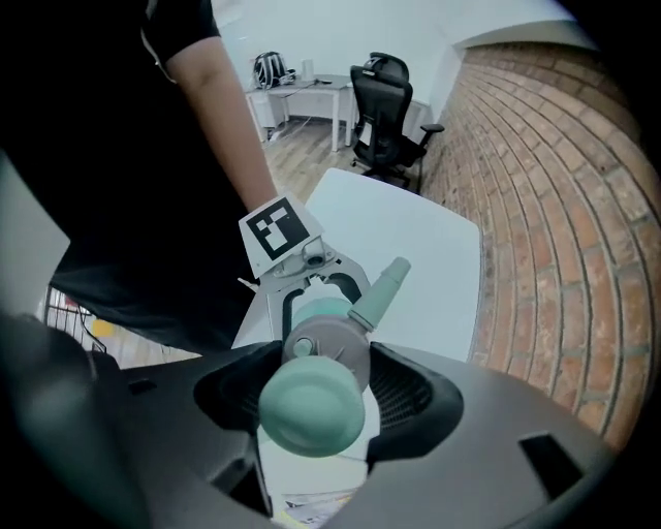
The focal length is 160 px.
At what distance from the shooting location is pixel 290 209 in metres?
0.16

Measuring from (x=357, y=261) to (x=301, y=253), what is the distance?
249mm

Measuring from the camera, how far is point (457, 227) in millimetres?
426

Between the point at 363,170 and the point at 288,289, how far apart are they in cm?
176.7

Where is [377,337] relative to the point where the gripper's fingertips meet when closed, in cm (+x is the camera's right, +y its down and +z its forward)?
(12.7, 10.8, 23.0)

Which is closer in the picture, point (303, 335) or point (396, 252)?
point (303, 335)

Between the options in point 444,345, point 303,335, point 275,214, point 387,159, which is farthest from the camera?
point 387,159

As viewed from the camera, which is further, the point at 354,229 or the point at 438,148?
the point at 438,148

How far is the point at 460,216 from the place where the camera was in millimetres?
440

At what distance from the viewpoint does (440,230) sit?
421mm

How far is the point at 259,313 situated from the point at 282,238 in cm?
26.3

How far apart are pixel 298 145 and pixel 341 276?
7.311 feet

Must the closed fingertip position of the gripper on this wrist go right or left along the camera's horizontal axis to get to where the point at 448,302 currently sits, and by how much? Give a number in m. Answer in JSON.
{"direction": "right", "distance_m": 0.339}

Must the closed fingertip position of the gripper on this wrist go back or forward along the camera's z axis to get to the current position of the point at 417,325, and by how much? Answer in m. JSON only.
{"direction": "forward", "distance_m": 0.234}

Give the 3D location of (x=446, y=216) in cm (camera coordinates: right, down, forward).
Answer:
(41.1, -17.7, 43.9)

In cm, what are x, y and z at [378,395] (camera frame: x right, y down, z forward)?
(3.1, 7.5, 7.5)

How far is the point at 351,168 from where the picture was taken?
1.52 m

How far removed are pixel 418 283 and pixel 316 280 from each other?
0.877 feet

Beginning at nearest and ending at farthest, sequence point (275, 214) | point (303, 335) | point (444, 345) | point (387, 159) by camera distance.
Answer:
point (303, 335), point (275, 214), point (444, 345), point (387, 159)

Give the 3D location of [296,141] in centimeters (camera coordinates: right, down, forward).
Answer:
(-38.9, -171.2, 174.0)

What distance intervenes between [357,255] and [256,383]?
0.37m

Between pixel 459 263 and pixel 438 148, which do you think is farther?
pixel 438 148

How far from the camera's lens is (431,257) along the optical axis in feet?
1.29

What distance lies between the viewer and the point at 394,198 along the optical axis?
0.46 meters

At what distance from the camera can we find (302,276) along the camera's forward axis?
18.7 centimetres

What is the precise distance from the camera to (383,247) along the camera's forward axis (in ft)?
1.33

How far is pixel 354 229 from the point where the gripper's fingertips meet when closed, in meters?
0.37
